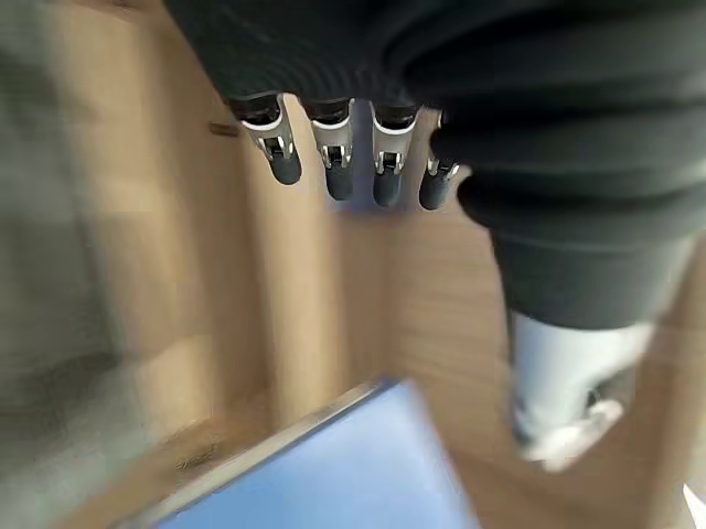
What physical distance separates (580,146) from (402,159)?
121 millimetres

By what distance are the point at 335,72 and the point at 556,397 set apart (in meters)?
0.082

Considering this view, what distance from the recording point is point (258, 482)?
7.28 inches

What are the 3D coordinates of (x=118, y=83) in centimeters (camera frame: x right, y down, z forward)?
(-39.6, -32.8, 56.4)

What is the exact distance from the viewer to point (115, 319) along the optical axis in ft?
2.220

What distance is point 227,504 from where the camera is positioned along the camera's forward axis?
7.00 inches

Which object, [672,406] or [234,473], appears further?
[672,406]

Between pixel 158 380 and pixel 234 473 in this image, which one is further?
pixel 158 380

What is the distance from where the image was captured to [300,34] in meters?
0.062

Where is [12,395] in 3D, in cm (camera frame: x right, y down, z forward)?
(-56.9, 18.2, 55.8)

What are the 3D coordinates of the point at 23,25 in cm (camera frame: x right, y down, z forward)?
(-49.9, -38.1, 49.5)

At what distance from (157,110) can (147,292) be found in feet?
1.084

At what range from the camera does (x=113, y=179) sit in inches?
23.37

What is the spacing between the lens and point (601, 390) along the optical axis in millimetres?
78

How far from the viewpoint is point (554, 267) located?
0.201ft

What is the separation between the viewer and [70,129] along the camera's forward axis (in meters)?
0.569

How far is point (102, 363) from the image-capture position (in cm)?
66.9

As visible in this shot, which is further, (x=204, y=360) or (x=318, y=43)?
(x=204, y=360)

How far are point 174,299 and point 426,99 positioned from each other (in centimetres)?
75.4

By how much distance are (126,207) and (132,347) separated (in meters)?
0.291

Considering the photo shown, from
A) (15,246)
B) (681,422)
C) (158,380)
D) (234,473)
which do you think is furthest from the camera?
(158,380)

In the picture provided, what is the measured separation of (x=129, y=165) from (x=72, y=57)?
0.180 metres

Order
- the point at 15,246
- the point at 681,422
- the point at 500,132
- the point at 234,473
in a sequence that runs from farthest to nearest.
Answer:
the point at 15,246 → the point at 681,422 → the point at 234,473 → the point at 500,132
